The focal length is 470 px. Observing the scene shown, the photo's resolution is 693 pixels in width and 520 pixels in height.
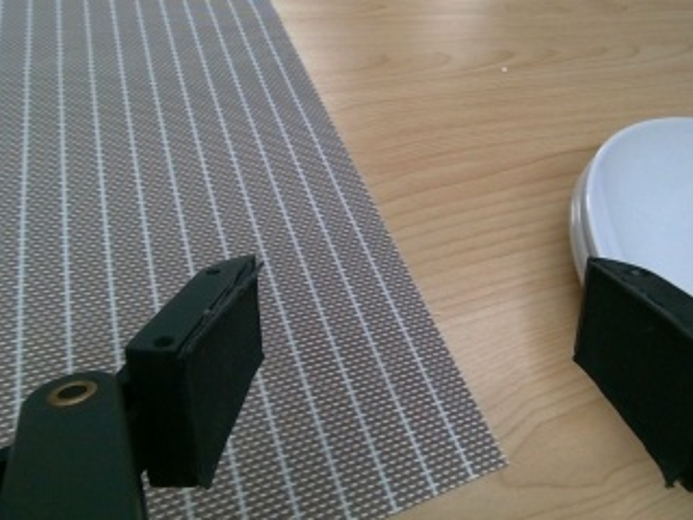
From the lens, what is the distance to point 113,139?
20.1 cm

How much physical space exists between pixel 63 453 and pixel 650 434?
8.5 centimetres

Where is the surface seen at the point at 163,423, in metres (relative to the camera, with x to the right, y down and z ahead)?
(-0.026, 0.024, 0.070)

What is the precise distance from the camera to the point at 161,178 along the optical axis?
0.629 feet

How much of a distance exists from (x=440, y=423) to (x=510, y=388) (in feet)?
0.096

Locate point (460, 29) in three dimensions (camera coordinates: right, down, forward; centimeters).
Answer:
(7.7, -15.5, 31.1)

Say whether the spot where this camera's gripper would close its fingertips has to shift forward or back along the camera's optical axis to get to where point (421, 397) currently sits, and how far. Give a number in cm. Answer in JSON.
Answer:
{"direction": "forward", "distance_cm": 3.7}

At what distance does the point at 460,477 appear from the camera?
0.136 metres

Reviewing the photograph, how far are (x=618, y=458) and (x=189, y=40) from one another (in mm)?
272

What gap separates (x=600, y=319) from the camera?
8.9cm

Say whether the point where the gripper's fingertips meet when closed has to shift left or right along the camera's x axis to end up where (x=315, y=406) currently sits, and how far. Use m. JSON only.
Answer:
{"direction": "left", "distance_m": 0.027}

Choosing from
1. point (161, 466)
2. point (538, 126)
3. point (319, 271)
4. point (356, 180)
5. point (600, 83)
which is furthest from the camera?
point (600, 83)

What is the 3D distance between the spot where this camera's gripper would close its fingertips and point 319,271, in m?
0.068

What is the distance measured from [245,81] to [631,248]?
0.196 metres

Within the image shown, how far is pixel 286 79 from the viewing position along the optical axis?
0.807 ft

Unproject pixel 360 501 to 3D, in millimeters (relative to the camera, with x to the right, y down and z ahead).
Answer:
(4, 67, 130)

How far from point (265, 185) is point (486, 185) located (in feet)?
0.333

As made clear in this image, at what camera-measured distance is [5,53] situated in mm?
225

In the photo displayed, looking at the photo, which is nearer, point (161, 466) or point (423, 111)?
point (161, 466)

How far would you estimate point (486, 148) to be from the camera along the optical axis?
23.6 cm

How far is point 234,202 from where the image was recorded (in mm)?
190

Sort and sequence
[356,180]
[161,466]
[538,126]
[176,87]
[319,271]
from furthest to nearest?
[538,126], [176,87], [356,180], [319,271], [161,466]

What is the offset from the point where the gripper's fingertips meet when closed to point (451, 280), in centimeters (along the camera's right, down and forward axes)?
(2.3, 0.0, 6.8)

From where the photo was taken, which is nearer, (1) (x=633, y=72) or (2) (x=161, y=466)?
(2) (x=161, y=466)

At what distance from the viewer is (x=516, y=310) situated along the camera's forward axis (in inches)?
6.95

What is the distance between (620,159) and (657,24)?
267 mm
